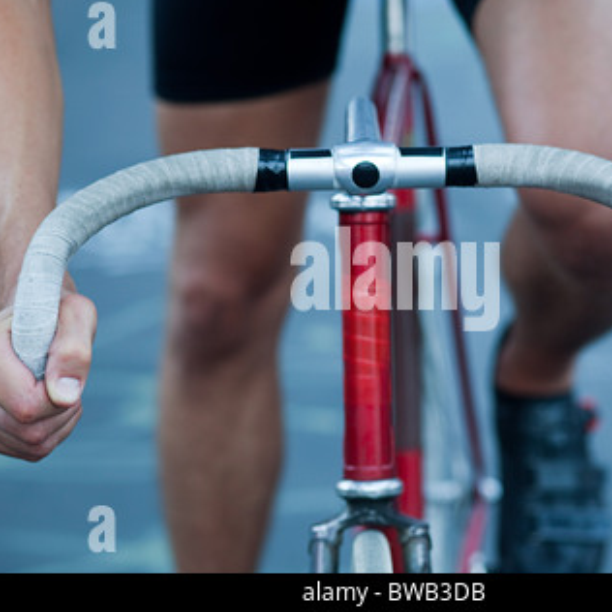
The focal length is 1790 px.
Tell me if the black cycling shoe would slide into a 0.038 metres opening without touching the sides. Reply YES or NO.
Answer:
NO
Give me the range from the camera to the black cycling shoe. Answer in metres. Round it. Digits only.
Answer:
1.4
